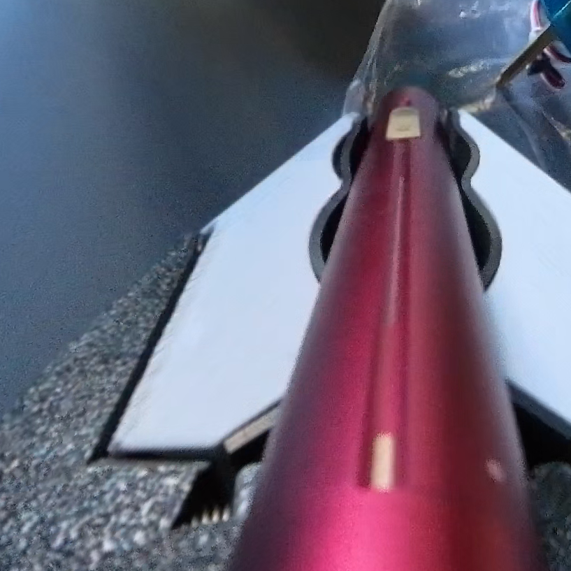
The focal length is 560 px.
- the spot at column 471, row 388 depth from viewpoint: 0.06 m.
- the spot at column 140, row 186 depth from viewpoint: 0.17 m.
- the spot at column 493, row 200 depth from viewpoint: 0.09 m.
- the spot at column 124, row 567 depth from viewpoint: 0.06 m.
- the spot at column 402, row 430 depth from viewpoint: 0.06 m.
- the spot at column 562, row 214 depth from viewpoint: 0.09 m.
